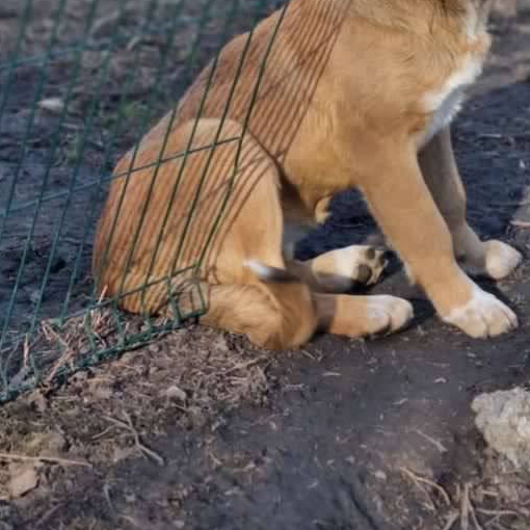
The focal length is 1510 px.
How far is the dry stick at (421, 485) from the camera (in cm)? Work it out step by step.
Endpoints: (407, 465), (447, 505)
Real size ≈ 13.6 cm
Size in the image = √((447 − 407)² + (505 − 465)²) = 57 px
Distance = focal length × real size ÷ size in the image = 1510 × 13.6 ÷ 57 = 360.3 cm
